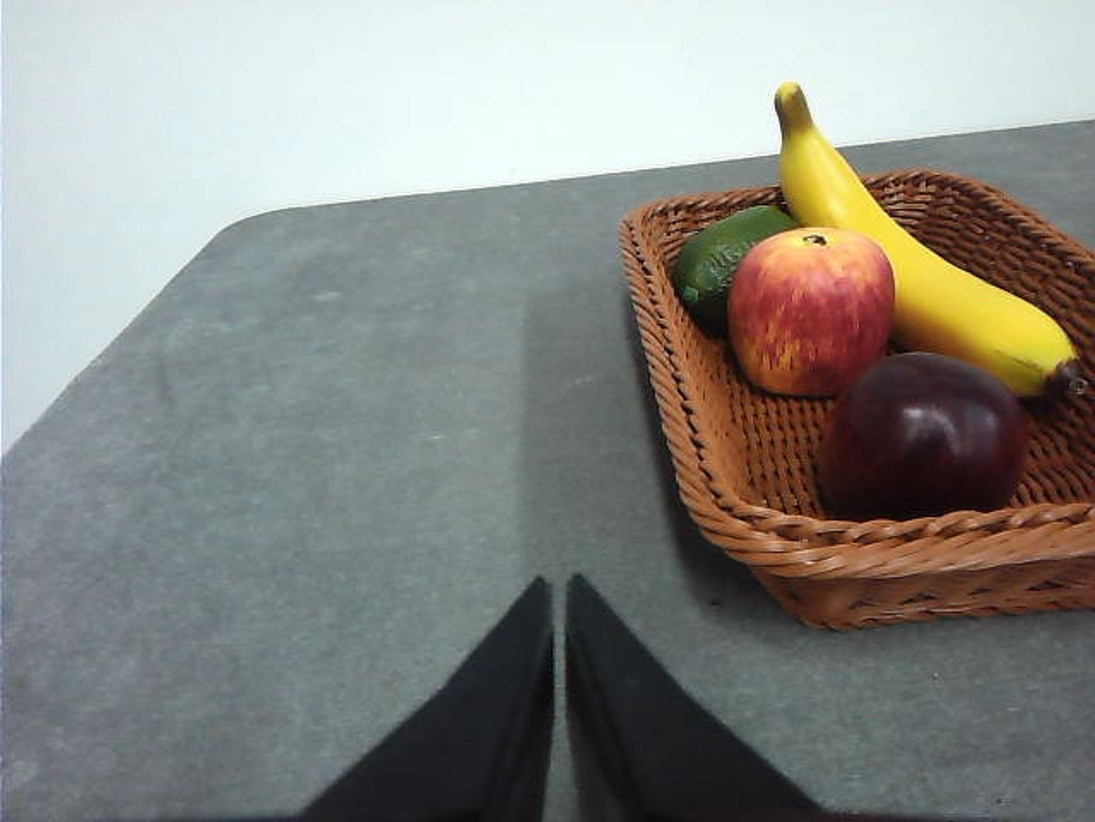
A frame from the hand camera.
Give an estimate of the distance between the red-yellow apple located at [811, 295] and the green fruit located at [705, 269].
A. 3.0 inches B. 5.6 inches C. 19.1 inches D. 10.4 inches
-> A
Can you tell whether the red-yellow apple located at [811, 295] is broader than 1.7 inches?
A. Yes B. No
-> A
